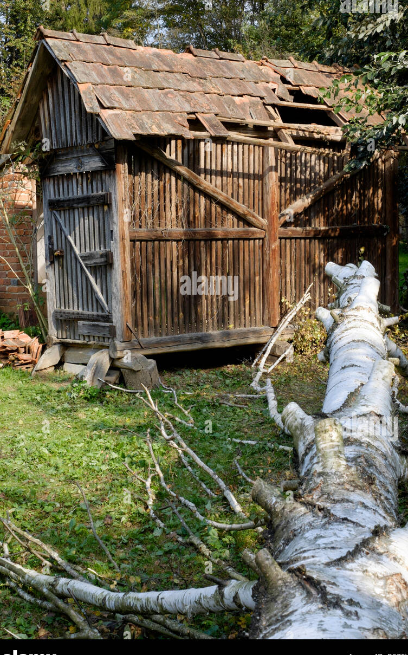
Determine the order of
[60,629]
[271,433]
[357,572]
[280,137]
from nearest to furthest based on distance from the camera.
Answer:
[357,572]
[60,629]
[271,433]
[280,137]

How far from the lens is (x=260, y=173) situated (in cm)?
1001

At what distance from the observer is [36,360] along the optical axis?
1045cm

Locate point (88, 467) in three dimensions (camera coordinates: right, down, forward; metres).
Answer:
(-1.10, 1.32, 6.03)

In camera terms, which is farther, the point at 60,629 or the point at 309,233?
the point at 309,233

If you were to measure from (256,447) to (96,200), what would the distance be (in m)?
4.49

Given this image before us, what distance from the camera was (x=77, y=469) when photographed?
5999 mm

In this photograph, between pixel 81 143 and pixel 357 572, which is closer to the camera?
pixel 357 572

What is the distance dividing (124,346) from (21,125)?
15.2 ft

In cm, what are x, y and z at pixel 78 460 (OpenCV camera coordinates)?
(-122, 129, 621)

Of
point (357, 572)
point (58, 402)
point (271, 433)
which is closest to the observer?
point (357, 572)

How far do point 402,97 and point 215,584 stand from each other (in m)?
7.81

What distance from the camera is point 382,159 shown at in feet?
38.0

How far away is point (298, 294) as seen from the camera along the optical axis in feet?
35.0

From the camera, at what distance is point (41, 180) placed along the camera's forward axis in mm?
10363

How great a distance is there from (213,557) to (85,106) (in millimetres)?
5788

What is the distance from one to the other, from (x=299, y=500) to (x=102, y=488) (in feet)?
10.9

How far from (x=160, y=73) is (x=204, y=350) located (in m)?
4.33

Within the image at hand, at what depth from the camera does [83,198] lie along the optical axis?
922 centimetres

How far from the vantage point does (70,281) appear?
387 inches

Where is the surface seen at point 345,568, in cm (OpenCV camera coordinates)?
(47, 80, 213)

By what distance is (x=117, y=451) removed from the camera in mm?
6412

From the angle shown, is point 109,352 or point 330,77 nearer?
point 109,352
